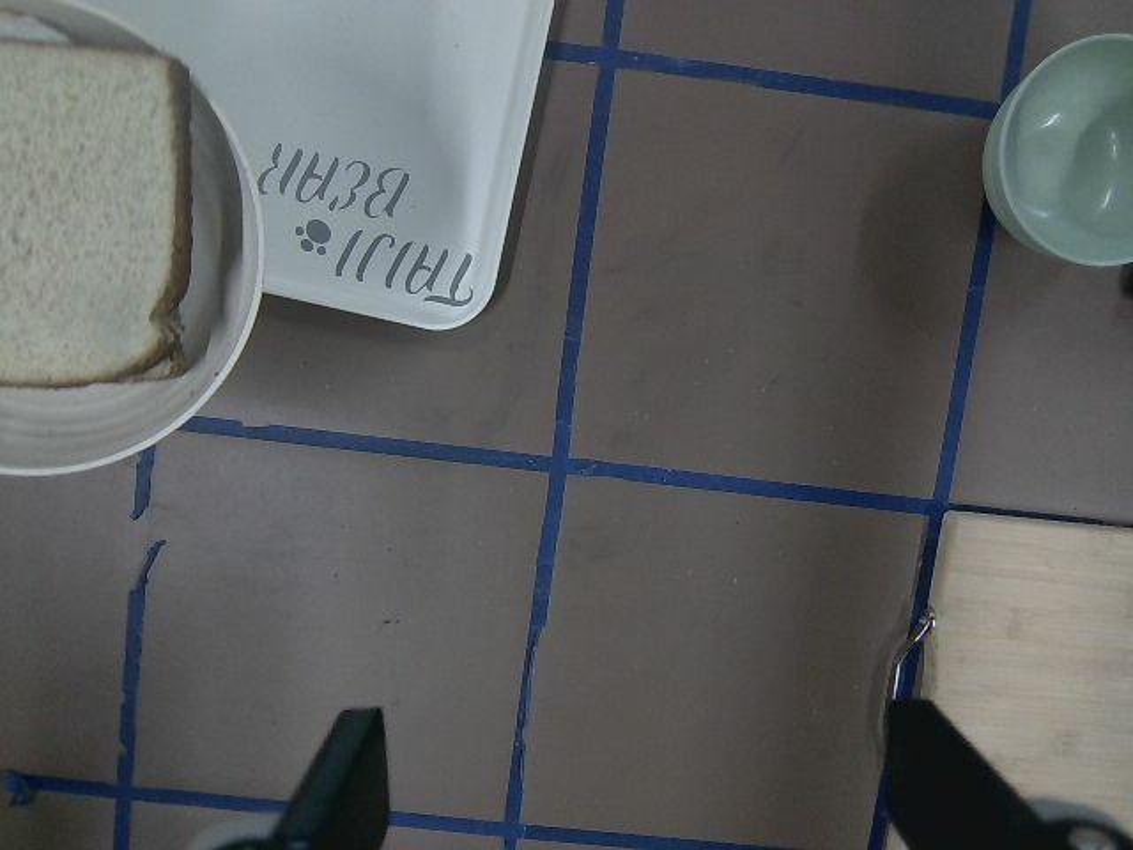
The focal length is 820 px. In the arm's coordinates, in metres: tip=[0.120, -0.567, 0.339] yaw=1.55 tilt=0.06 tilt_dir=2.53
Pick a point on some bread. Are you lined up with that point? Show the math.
Bread: at (96, 208)
Going straight down, the gripper lands at: (572, 487)
Error right in the picture ≈ -0.190 m
Error up in the picture ≈ 0.137 m
Picture right, in the arm's axes = (cos(yaw), sin(yaw)) = (cos(1.55), sin(1.55)) = (0.021, 1.000)
Picture up, in the arm's axes = (-sin(yaw), cos(yaw)) = (-1.000, 0.021)
Move = error right · picture right + error up · picture up = -0.190 · (0.021, 1.000) + 0.137 · (-1.000, 0.021) = (-0.141, -0.187) m
Target = tip + move = (0.120, -0.567) + (-0.141, -0.187) = (-0.021, -0.754) m
Length of the move = √((-0.141)² + (-0.187)²) = 0.234 m
Lined up (within 0.02 m)? 0.234 ≥ 0.02, so no
